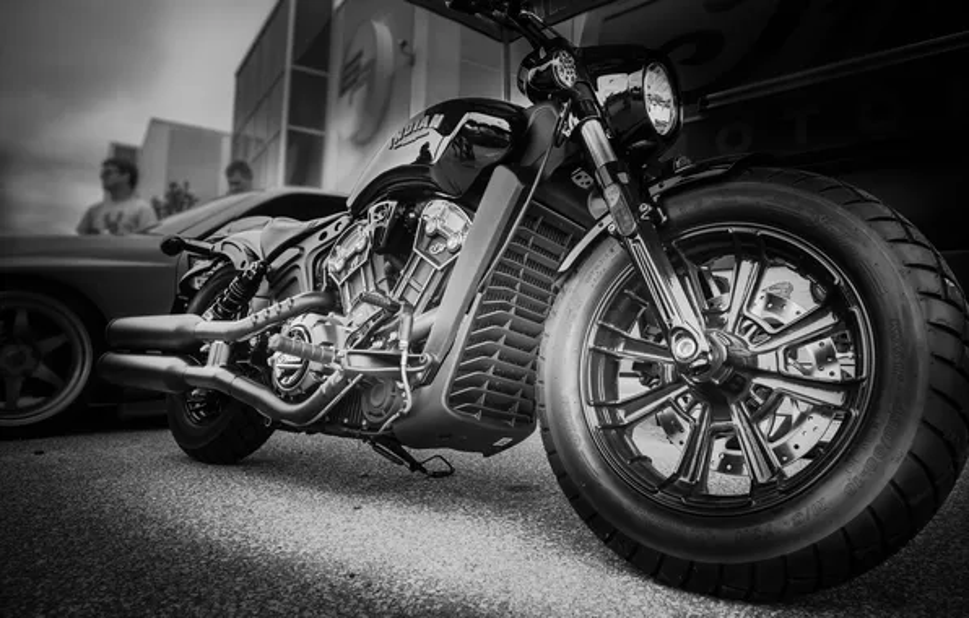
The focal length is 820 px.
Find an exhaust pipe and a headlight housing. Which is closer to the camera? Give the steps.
Exhaust pipe: at (215, 381), depth ≈ 215.6 cm
Headlight housing: at (660, 98), depth ≈ 154.9 cm
Depths: 154.9 < 215.6
Closer: headlight housing
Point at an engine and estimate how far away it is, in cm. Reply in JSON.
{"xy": [382, 270], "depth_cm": 198.3}
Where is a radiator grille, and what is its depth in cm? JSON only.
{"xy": [512, 322], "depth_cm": 175.7}
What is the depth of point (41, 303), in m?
3.018
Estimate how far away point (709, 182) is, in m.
1.437
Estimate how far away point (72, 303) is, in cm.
304.6
